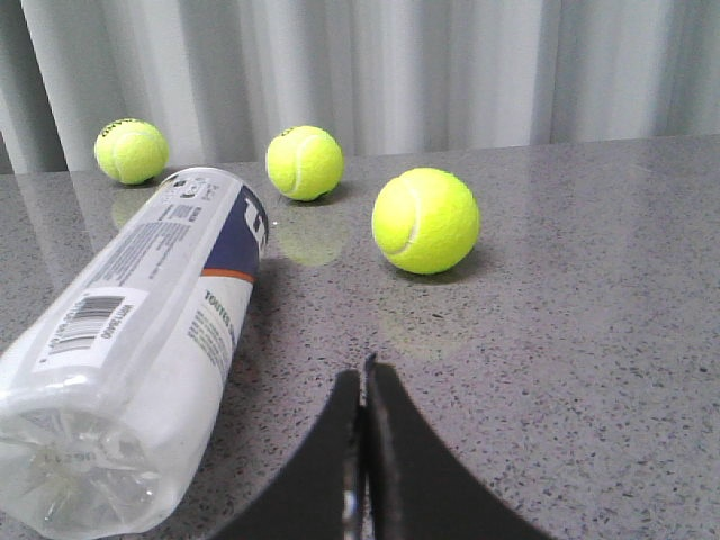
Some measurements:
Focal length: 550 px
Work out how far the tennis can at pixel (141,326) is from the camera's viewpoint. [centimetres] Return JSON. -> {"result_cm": 18.8}
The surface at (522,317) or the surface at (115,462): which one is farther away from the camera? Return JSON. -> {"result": "surface at (522,317)"}
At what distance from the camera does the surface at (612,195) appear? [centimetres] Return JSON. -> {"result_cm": 45.7}
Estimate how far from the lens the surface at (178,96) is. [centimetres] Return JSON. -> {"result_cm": 61.4}
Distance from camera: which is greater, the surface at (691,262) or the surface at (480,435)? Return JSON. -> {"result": "surface at (691,262)"}
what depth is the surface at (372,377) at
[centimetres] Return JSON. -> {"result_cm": 10.9}
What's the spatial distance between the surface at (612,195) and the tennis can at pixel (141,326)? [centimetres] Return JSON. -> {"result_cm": 39.5}
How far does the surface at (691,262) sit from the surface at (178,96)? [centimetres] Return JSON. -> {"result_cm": 52.2}
